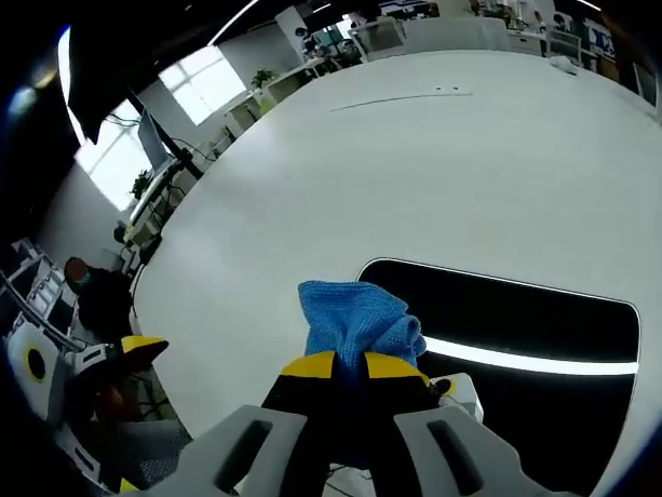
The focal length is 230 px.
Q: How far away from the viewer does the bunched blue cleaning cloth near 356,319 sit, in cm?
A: 10.8
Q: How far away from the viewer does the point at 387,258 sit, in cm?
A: 16.4
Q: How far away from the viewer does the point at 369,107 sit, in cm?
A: 35.9
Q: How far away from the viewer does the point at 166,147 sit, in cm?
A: 69.9
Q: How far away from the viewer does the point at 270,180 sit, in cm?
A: 33.3
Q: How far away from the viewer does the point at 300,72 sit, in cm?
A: 306.6
